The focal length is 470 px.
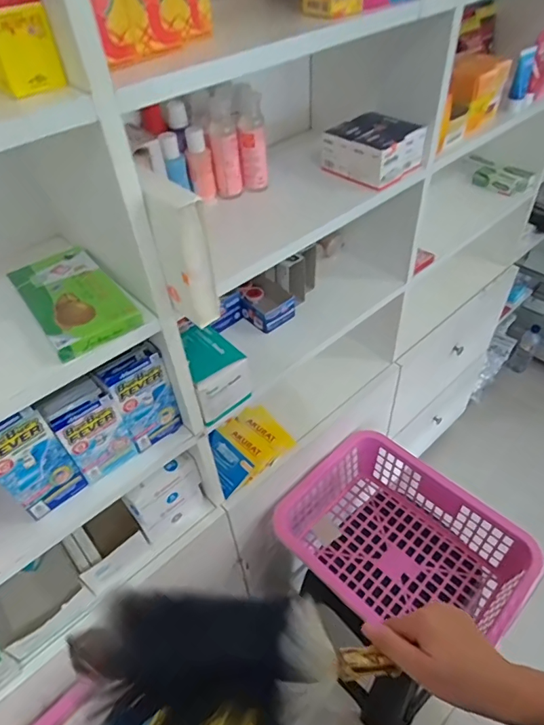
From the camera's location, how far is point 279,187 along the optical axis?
79.3 centimetres

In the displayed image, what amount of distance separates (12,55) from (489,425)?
5.862 ft

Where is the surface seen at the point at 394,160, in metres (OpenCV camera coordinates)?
(0.176, -0.290, 0.675)

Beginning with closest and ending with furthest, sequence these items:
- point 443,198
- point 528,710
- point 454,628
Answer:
point 528,710
point 454,628
point 443,198

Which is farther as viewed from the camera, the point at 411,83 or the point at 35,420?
the point at 411,83

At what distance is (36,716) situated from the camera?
0.753m

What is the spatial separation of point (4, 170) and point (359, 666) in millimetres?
667

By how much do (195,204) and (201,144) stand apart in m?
0.278

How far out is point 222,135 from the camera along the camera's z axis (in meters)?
0.632

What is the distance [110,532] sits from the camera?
0.798 m

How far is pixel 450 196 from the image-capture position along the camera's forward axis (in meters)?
1.166

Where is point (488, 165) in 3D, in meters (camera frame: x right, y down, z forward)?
(0.534, -0.485, 1.158)

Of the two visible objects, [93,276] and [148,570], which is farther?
[148,570]

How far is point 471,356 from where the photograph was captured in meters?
1.568

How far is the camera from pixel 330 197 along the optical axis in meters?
0.751

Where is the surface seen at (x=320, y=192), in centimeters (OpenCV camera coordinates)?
(7.8, -27.4, 75.6)

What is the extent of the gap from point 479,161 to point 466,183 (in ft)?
0.306

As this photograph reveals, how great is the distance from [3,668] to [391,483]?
0.765 m

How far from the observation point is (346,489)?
1.074 metres

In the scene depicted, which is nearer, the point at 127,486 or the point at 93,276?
the point at 93,276

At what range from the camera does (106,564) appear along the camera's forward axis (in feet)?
2.351

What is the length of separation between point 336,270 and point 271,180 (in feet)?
0.782

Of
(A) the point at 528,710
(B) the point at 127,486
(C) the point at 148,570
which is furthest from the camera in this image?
(C) the point at 148,570
